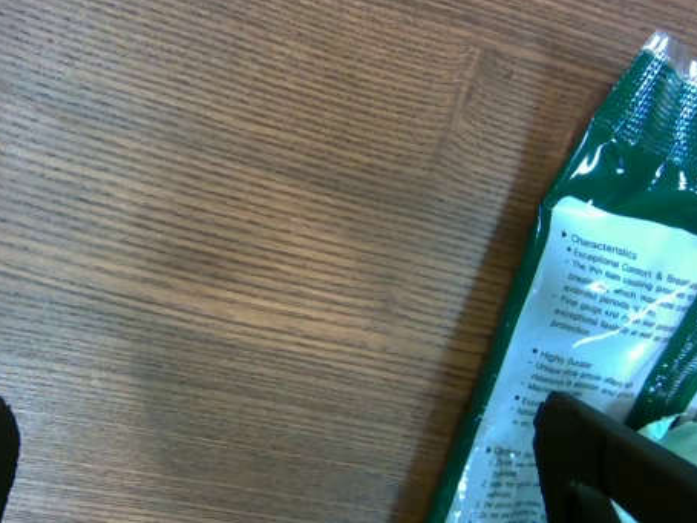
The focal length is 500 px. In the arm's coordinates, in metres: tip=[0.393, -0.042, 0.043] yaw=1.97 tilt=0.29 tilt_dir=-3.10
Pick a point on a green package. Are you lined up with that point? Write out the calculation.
Green package: pixel (631, 330)
Where the gripper would land: (255, 329)
Gap right in the image ≈ 0.111 m
Gap up in the image ≈ 0.002 m
Image right, in the arm's axes = (cos(yaw), sin(yaw)) = (cos(1.97), sin(1.97)) = (-0.389, 0.921)
Image up, in the arm's axes = (-sin(yaw), cos(yaw)) = (-0.921, -0.389)
Move = gap right × image right + gap up × image up = 0.111 × (-0.389, 0.921) + 0.002 × (-0.921, -0.389) = (-0.045, 0.101) m
New position = tip + move = (0.393, -0.042) + (-0.045, 0.101) = (0.348, 0.059) m
Length of the move = √((-0.045)² + 0.101²) = 0.111 m
Lined up (within 0.02 m)? 0.111 ≥ 0.02, so no
